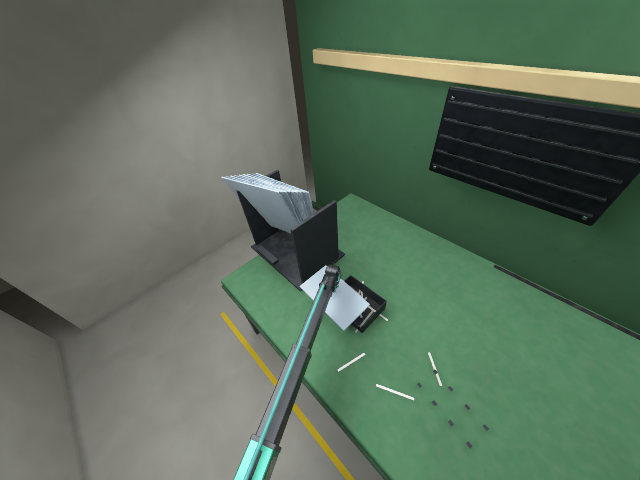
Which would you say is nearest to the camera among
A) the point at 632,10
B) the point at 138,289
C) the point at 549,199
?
the point at 632,10

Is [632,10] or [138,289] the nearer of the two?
[632,10]

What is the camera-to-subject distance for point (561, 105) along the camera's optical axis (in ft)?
3.974

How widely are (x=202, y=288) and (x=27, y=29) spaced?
219.0 cm

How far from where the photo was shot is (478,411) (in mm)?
1166

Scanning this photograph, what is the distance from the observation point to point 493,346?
4.463ft

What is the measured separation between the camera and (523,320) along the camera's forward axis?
4.748 feet

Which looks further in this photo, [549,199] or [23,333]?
[23,333]

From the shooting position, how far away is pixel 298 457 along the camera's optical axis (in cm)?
170.1

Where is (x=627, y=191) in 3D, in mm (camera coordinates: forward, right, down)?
(1355, 1623, -256)

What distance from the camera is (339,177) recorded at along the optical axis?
118.36 inches

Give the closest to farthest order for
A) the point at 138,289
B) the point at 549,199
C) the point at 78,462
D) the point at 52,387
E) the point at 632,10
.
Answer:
the point at 632,10 < the point at 549,199 < the point at 78,462 < the point at 52,387 < the point at 138,289

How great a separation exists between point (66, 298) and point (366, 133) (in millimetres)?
3073

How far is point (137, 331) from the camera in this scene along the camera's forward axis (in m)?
2.444

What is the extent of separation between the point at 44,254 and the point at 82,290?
0.464 meters

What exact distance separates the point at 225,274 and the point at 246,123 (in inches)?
64.21

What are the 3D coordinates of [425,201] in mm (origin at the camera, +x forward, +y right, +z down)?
(2313, 950, -347)

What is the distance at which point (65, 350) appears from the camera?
7.750 feet

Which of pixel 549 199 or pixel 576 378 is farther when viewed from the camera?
pixel 549 199

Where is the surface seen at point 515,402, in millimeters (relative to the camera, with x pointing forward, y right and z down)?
(1179, 898, 746)

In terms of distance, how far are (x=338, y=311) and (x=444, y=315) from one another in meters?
0.633

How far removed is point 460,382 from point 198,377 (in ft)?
6.350

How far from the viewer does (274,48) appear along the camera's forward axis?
250.1 centimetres
